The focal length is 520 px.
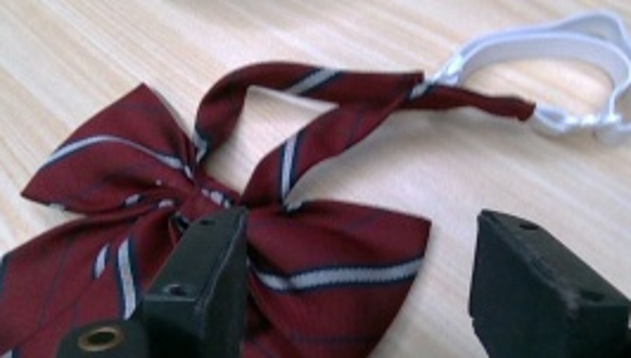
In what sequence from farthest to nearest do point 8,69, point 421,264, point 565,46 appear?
point 8,69 > point 565,46 > point 421,264

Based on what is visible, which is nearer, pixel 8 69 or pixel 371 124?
pixel 371 124

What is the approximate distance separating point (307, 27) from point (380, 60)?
34mm

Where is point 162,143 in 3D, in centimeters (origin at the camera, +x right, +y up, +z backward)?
(-5.4, 1.2, -18.3)

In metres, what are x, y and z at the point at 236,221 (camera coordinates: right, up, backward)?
(-0.015, -0.008, -0.094)

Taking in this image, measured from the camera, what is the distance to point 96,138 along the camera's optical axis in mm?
179

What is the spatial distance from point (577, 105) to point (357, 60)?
0.255 feet

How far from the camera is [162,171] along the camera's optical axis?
16.6cm

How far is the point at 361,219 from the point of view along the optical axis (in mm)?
159

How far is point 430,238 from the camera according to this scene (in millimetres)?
161

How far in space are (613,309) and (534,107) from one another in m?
0.105

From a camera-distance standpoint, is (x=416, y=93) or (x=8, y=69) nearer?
(x=416, y=93)

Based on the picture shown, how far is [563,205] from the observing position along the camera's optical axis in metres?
0.160

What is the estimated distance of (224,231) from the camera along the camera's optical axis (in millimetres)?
90

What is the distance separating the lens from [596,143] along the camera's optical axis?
0.551 feet

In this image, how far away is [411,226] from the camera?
0.513ft

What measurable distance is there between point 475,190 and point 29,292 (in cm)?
14.8

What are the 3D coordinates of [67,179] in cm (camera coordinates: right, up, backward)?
(-8.4, 0.0, -17.3)

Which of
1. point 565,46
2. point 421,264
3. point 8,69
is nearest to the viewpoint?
point 421,264

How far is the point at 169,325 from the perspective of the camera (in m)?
0.068

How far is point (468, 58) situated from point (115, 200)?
0.128 meters

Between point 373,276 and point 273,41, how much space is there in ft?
0.344
